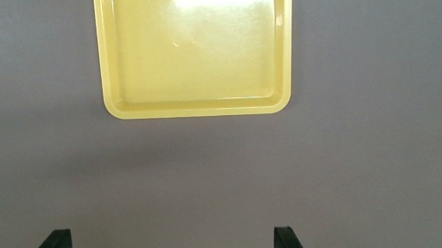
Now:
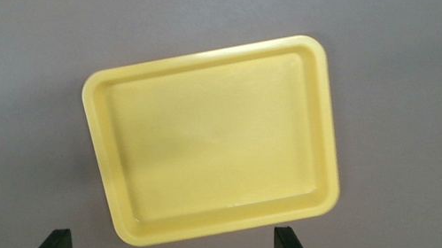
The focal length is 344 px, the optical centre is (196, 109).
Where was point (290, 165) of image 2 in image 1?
[254, 70]
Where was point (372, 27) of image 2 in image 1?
out of view
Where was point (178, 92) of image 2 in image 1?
out of view
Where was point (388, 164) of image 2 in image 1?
[335, 81]
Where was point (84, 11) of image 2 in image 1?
out of view
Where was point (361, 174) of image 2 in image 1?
[312, 86]
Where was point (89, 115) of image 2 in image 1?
[96, 1]
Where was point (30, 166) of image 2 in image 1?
[42, 42]
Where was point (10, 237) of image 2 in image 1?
[18, 102]
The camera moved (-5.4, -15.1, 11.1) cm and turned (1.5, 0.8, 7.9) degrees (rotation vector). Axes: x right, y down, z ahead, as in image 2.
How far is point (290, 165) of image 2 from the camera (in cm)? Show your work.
In image 1: (254, 70)
Lens distortion: small
Corrected for the turn = (254, 70) rotated by (-1.5, -0.8, -7.9) degrees = (244, 72)
Shift in y = 72 - 165 = -93 px
Pixels from centre = 72 - 109 = -37 px
Depth = (focal length · move down - pixels from centre · move ahead) / shift = (344 · (-15.1) - (-37) · 11.1) / (-93) = (-5194.4 - (-410.7)) / (-93) = -4783.7 / (-93) = 51.4 cm
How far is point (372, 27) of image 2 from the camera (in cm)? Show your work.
In image 1: out of view, so can't triangulate
Depth by eye ≈ 47.4 cm
